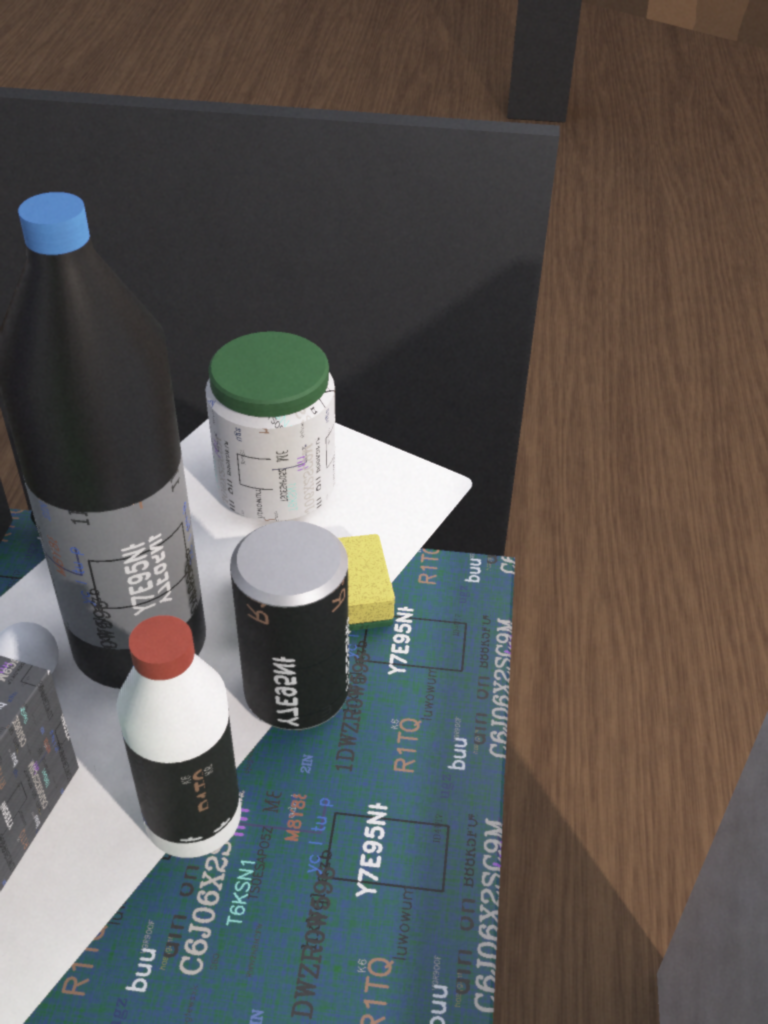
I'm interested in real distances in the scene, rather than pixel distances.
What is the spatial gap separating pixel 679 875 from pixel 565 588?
0.459 m

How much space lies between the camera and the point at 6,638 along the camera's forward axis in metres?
0.691

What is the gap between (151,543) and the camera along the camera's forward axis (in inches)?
25.09

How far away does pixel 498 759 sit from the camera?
0.682 metres

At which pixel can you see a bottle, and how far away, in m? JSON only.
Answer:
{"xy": [178, 741], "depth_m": 0.556}

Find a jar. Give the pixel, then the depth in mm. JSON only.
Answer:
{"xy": [272, 425], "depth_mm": 758}

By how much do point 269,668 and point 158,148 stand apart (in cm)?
55.4

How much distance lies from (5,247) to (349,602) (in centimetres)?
58.4

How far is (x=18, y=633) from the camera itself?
0.693 m

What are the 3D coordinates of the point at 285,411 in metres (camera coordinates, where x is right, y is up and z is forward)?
(-0.066, 0.067, 0.755)

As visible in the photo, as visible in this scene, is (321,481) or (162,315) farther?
(162,315)

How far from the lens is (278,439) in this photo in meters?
0.765

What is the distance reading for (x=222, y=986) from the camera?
0.580 metres

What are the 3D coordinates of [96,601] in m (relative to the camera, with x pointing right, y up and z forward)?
(-0.167, -0.052, 0.657)

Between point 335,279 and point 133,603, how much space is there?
0.502 metres

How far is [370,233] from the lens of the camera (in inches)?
40.58

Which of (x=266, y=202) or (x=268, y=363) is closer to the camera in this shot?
(x=268, y=363)

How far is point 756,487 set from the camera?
5.954ft

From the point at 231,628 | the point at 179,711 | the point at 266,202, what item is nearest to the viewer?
the point at 179,711
